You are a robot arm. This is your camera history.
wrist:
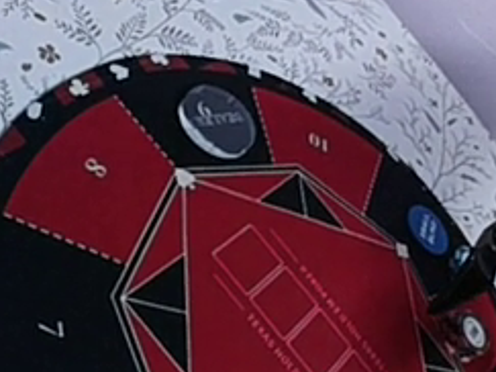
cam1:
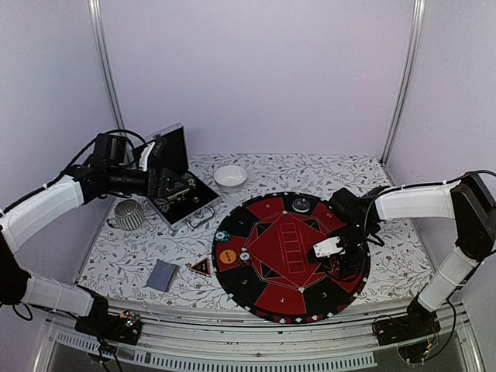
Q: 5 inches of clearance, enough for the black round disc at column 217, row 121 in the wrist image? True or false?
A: true
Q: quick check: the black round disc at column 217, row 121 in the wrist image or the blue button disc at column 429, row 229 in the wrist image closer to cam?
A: black round disc
